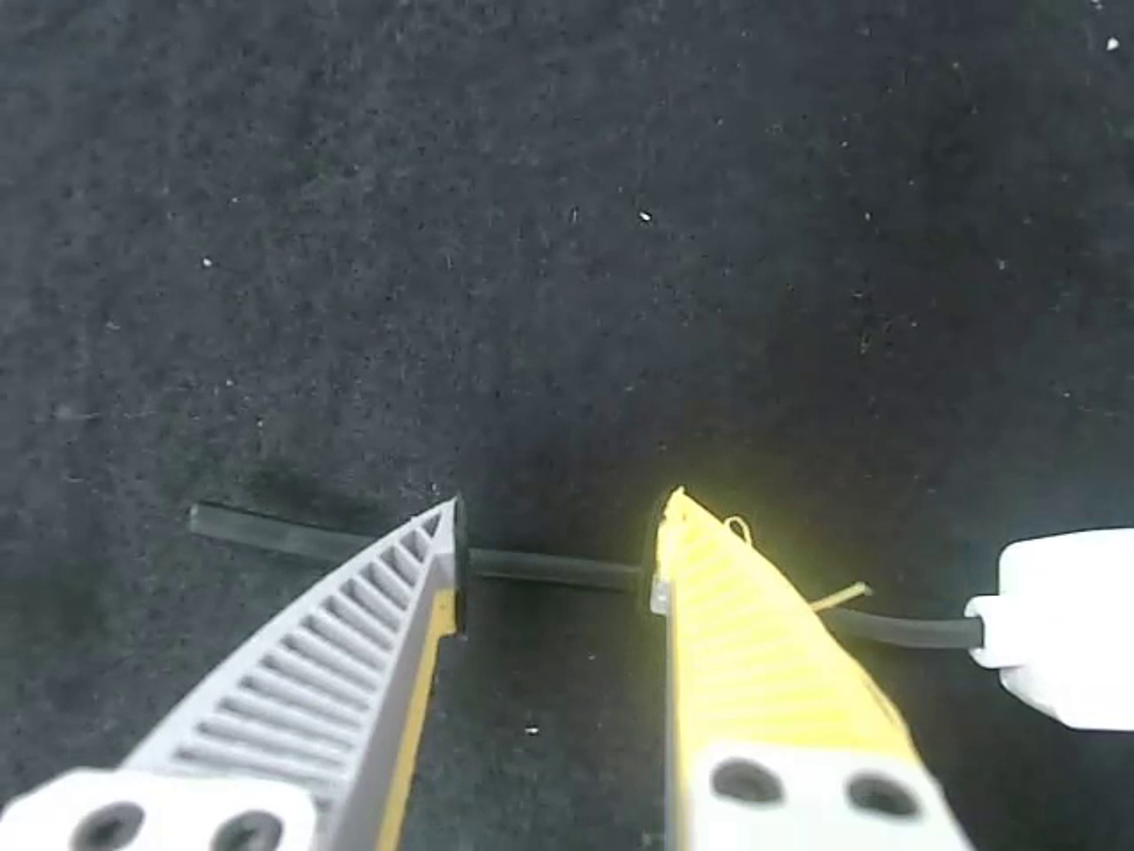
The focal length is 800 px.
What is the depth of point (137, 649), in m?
0.14
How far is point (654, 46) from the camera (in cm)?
13.9
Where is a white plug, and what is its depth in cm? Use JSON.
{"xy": [1060, 612], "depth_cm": 13.0}
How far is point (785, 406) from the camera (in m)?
0.14
